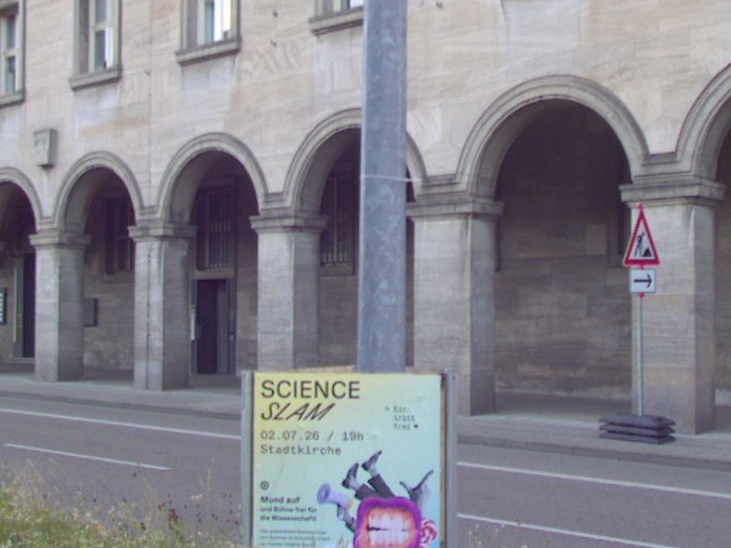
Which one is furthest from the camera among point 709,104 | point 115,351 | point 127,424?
point 115,351

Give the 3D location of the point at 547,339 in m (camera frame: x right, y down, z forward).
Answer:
(3.31, 1.17, 19.91)

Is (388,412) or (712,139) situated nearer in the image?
(712,139)

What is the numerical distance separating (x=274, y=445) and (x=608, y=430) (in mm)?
4363

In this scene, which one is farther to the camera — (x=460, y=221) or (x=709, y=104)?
(x=460, y=221)

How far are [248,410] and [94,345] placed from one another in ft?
37.5

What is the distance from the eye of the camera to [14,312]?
1212 inches

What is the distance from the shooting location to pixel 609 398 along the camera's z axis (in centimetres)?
1900

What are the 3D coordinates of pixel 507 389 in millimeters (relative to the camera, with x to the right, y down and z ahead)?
(2649, 2119, 20376)

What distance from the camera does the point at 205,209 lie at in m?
26.1

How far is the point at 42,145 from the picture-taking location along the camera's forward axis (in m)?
24.1

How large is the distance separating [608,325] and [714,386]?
13.9 feet

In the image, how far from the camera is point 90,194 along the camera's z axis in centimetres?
2411

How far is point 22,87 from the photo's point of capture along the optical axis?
25.0 m

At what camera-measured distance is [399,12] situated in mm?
3577

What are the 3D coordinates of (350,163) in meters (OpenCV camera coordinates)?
(-0.32, -2.29, 23.01)

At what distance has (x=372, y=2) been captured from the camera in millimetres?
3655

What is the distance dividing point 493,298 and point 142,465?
7436 mm

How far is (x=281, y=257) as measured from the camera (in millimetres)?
19484

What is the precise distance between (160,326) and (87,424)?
16.4 feet

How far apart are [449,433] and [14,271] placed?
1957 centimetres

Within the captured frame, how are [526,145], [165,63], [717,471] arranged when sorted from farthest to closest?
[165,63] > [526,145] > [717,471]

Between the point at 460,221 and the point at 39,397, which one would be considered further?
the point at 39,397
